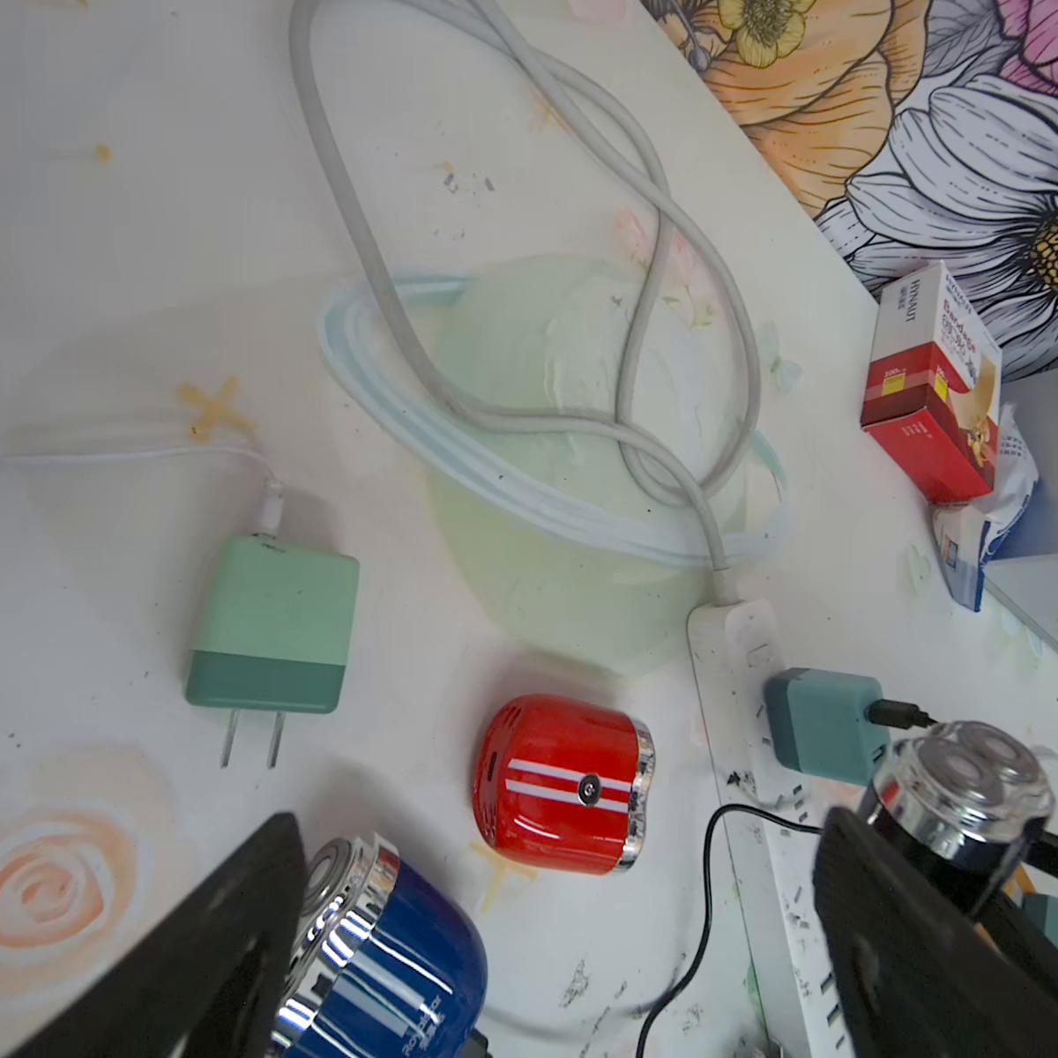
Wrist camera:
Q1. Suppose a half-photo thumbnail must exclude the white power strip. Which half, left or right, should it show?
a) right
b) left
A1. b

Q2. Which side of the red shaver, right or left in the image, would need padding to protect it from a sideways knock against the white power strip?
a) left
b) right
A2. b

